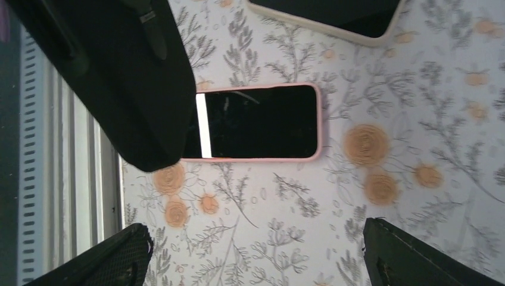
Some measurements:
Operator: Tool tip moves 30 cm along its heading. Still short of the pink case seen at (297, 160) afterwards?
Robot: No.
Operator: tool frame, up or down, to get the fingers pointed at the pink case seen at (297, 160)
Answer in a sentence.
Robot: In the gripper frame, pointing straight at the pink case seen at (297, 160) requires the gripper to move down.
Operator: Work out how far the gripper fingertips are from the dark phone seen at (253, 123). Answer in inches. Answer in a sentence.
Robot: From the end effector fingertips to the dark phone seen at (253, 123) it is 6.5 in.
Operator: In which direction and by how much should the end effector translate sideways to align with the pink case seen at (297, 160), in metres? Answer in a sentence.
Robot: To be in line with the pink case seen at (297, 160), the fingertips should slide 0.035 m to the right.
